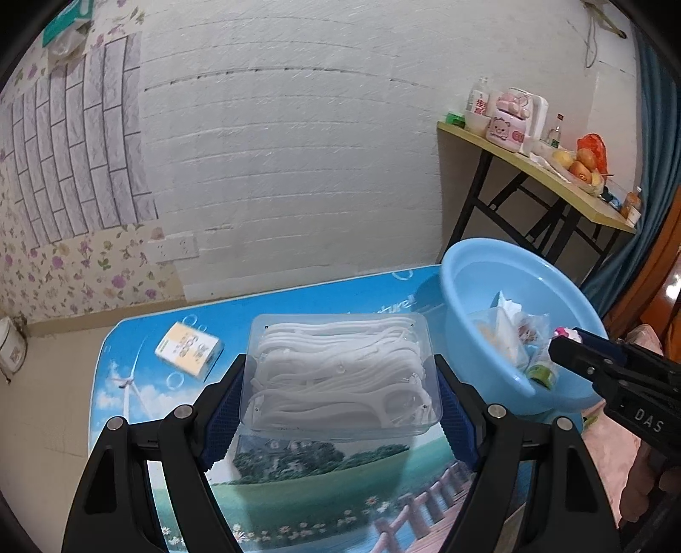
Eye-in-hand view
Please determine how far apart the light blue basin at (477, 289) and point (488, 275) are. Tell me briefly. Roughly 28 millimeters.
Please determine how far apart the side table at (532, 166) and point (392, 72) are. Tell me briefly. Roughly 461 millimeters.
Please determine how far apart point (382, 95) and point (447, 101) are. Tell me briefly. Roughly 241 millimeters.
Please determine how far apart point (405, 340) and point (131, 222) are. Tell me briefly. Roughly 875 millimeters.
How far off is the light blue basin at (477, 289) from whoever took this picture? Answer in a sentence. It's about 325 millimeters away.
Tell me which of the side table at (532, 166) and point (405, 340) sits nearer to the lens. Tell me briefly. point (405, 340)
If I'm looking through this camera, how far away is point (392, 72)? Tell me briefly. Maybe 549 millimeters.
